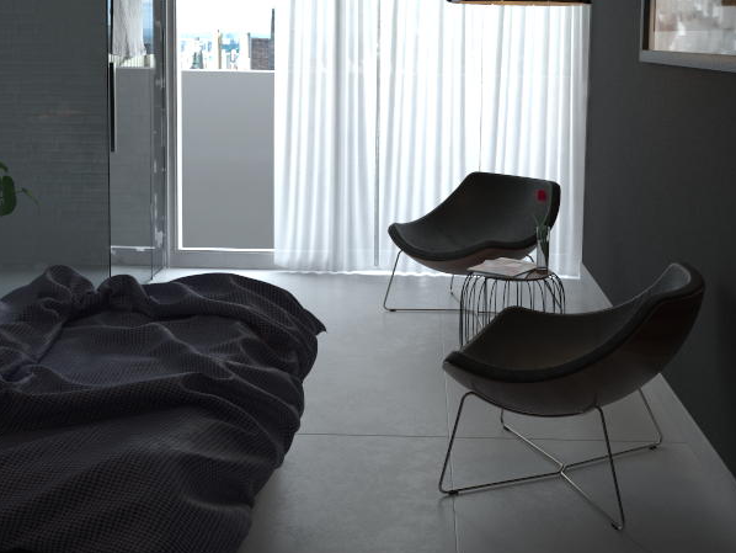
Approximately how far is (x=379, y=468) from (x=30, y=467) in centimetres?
149

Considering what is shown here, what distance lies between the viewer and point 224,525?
95.6 inches

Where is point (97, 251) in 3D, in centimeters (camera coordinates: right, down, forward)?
(-134, -13, 546)

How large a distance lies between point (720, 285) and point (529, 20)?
3107 mm

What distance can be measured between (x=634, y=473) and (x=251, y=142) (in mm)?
3615

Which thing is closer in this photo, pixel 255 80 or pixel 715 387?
pixel 715 387

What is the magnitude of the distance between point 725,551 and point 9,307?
229 centimetres

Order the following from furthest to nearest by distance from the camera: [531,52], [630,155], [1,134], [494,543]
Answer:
[531,52], [1,134], [630,155], [494,543]

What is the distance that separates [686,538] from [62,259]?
11.3 ft

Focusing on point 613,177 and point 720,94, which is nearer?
point 720,94

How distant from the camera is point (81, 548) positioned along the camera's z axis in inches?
91.5

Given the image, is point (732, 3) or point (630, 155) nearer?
point (732, 3)

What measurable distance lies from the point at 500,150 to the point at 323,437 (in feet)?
9.60

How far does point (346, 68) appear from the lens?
6.35 metres

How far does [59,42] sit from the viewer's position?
524cm

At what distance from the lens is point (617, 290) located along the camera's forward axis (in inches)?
210

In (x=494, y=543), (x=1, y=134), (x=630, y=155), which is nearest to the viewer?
(x=494, y=543)

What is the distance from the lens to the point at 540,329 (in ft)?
12.8

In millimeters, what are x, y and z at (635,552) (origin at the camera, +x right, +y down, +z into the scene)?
(753, 770, 3120)

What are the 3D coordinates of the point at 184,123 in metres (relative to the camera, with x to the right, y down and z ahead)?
(-1.11, -0.92, 6.56)

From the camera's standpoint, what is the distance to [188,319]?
3269mm

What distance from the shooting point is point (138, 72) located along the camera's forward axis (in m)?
5.83

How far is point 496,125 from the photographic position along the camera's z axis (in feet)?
20.7
